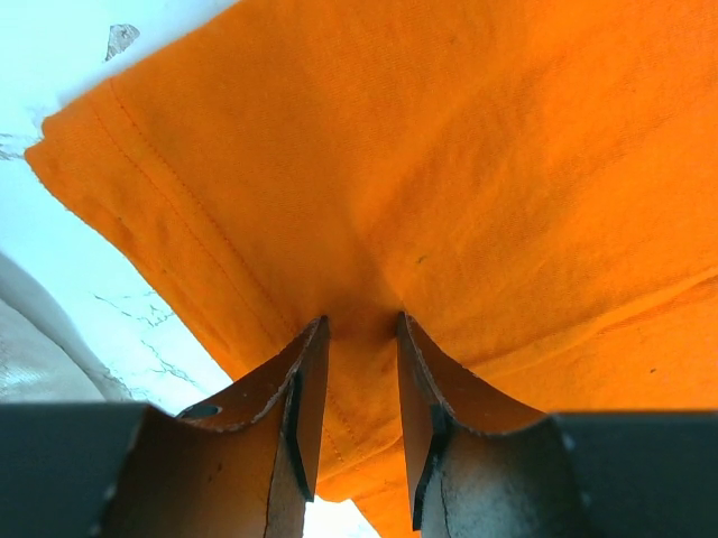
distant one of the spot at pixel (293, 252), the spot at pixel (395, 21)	the spot at pixel (293, 252)
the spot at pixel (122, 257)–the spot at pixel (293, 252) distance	6 cm
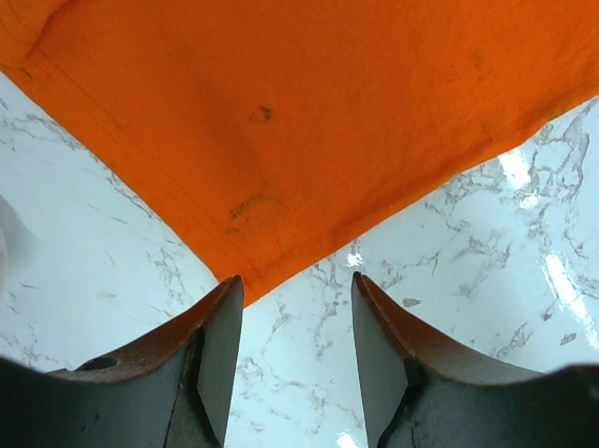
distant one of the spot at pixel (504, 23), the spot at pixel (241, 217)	the spot at pixel (241, 217)
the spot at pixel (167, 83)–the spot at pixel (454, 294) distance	19 cm
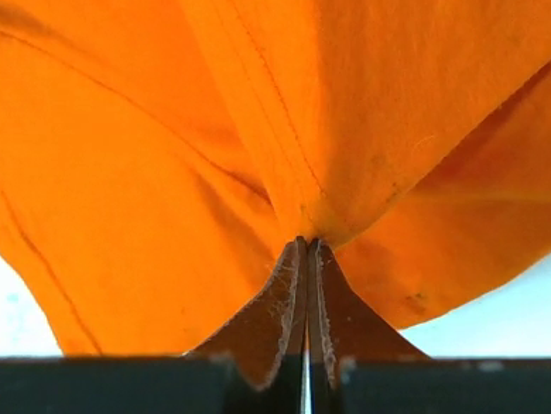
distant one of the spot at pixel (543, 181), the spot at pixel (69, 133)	the spot at pixel (69, 133)
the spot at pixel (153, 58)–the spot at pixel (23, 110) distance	7 cm
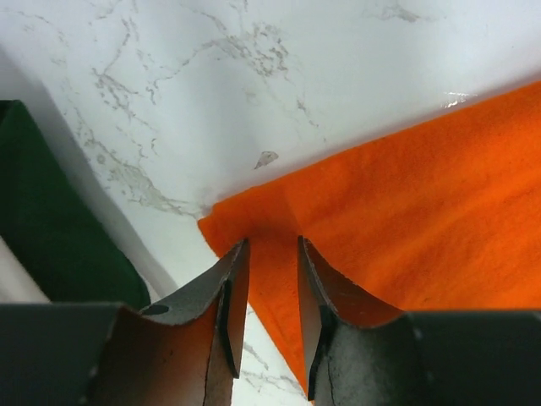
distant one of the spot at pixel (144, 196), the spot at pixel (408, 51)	the spot at pixel (144, 196)
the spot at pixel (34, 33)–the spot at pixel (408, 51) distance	15 cm
